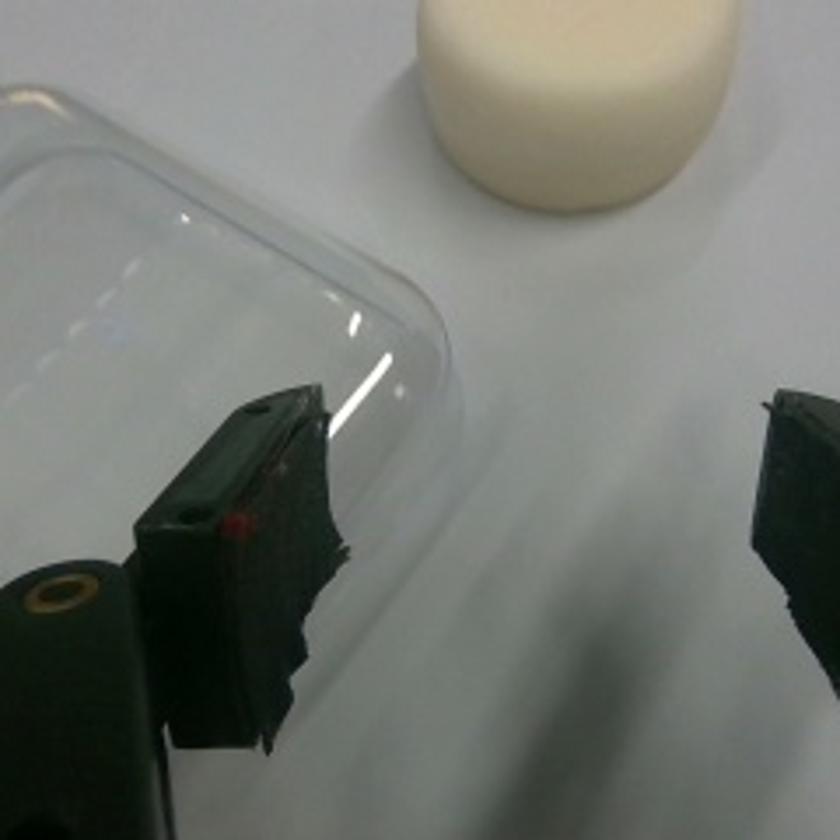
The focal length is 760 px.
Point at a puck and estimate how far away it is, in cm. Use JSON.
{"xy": [579, 89], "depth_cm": 13.6}
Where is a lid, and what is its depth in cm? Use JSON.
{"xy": [82, 369], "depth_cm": 16.4}
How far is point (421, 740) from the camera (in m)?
0.129
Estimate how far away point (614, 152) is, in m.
0.145
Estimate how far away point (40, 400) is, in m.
0.161
